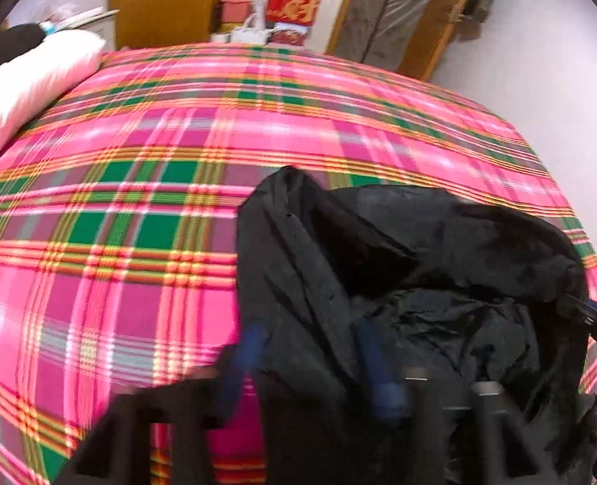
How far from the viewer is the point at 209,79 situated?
1.279ft

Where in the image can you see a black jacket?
(413, 271)

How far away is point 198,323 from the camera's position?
0.519 feet

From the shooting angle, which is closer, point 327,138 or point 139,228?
point 139,228

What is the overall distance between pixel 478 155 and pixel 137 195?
23.20 inches

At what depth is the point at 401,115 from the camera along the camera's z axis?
430 millimetres

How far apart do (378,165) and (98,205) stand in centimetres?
32.4

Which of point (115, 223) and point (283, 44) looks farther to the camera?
point (283, 44)

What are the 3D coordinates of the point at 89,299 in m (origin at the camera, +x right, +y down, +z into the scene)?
(-0.163, 0.041, 0.146)

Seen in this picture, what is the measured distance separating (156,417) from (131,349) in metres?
0.104

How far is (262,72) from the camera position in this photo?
441 mm

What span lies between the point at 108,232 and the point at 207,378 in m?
0.183

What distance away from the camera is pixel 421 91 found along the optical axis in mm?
592

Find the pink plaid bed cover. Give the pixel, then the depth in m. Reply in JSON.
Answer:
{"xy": [143, 220], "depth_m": 0.196}

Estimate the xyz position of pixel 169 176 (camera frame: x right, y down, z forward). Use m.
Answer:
(-0.132, -0.069, 0.232)

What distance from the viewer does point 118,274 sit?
6.45 inches

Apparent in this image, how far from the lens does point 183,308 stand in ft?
0.532

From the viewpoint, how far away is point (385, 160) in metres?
0.316

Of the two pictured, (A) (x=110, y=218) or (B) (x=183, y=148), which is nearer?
(A) (x=110, y=218)
